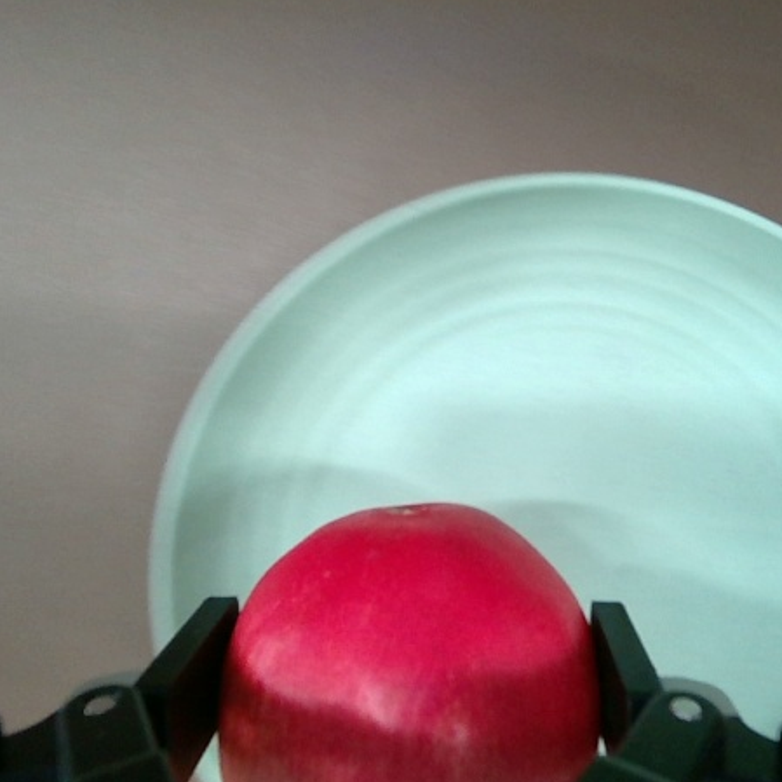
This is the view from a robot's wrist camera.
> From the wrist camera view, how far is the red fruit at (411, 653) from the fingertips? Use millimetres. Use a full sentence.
The separation between the fingertips and the red fruit at (411, 653) measures 48mm.
